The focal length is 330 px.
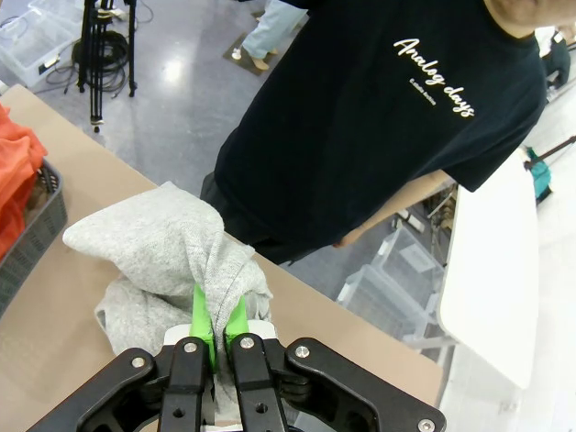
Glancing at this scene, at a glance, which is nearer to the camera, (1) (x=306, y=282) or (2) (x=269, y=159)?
(2) (x=269, y=159)

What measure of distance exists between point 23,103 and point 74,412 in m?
0.713

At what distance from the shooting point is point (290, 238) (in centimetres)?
68.7

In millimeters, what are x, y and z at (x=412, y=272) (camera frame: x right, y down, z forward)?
(771, 350, 1959)

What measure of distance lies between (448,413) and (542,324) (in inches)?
28.94

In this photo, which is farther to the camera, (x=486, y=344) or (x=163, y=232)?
(x=486, y=344)

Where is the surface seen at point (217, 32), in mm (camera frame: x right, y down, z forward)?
(-489, -1286, 2067)

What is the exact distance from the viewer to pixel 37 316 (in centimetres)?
40.3

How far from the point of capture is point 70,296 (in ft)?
1.451

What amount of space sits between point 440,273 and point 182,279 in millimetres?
2117

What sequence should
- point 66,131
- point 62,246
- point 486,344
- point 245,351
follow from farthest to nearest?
point 486,344, point 66,131, point 62,246, point 245,351

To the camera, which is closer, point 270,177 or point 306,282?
point 270,177

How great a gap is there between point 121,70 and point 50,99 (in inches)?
17.63

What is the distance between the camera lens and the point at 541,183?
5.802ft

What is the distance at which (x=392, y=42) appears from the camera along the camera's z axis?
1.152ft

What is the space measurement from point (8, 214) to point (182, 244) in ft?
1.295

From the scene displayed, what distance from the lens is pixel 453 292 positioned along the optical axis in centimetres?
82.7

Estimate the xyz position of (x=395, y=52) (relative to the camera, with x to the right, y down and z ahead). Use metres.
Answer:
(0.129, -0.197, 0.356)

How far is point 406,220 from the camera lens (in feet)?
6.924

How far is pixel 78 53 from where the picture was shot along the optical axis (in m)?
1.508

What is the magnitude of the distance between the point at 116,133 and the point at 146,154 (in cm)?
20.4

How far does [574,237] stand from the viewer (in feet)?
4.811

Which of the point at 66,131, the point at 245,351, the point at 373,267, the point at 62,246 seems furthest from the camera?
the point at 373,267
